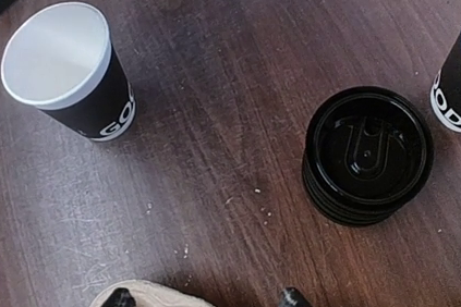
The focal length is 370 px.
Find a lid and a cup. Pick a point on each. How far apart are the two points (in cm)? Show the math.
Lid: at (369, 146), depth: about 23.9 cm
Cup: at (61, 69), depth: about 24.0 cm
Difference in the image plane: about 22.0 cm
Depth difference = 24.0 - 23.9 = 0.1 cm
Straight-line distance = sqrt(difference in the image plane^2 + depth difference^2) = sqrt(22.0^2 + 0.1^2) = 22.0 cm
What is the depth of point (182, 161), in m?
0.314
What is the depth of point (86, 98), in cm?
24.7
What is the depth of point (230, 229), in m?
0.285
